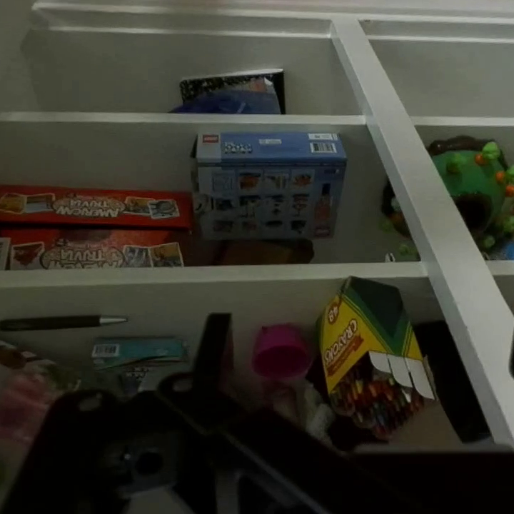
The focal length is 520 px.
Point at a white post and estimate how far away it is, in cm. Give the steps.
Position in the image: (426, 199)
Edges: (418, 251), (468, 230)
Size in pixels = √((468 - 418)² + (251 - 230)²) = 54 px
True size ≈ 5.1 cm
Distance = focal length · true size / size in pixels = 520 · 5.1 / 54 = 49.1 cm
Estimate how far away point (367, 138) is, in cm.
68.1
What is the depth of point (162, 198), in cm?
72.5
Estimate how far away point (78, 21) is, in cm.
86.3
